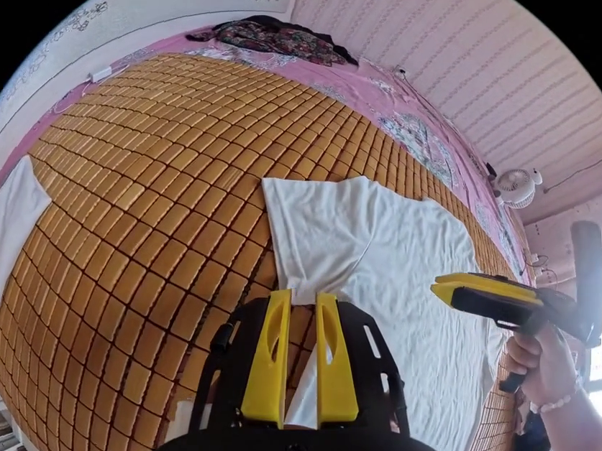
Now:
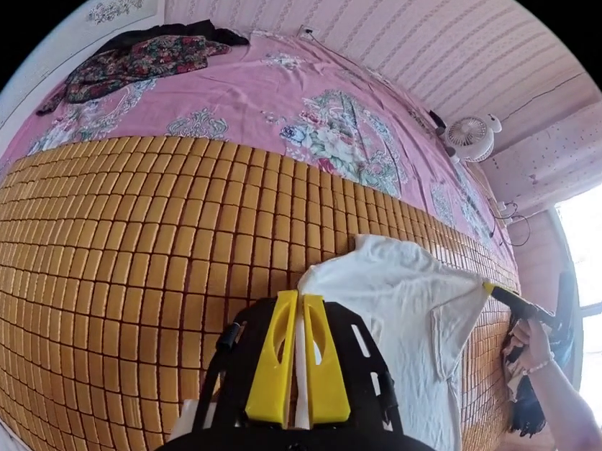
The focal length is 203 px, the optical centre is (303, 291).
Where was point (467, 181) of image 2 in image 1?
[508, 223]
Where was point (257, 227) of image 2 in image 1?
[360, 146]
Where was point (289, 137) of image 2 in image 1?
[383, 123]
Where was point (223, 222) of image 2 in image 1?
[341, 134]
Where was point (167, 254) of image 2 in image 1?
[304, 128]
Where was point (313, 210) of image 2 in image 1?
[393, 159]
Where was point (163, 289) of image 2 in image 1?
[296, 138]
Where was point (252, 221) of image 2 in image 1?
[357, 142]
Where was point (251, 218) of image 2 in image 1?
[357, 141]
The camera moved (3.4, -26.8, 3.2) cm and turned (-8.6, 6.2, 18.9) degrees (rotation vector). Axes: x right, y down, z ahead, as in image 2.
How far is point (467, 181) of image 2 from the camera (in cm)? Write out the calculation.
Match in image 1: (508, 223)
Lens distortion: too large to triangulate
Depth by eye ≈ 70.6 cm
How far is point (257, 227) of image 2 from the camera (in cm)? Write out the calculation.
Match in image 1: (360, 146)
Lens distortion: too large to triangulate
Depth by eye ≈ 26.2 cm
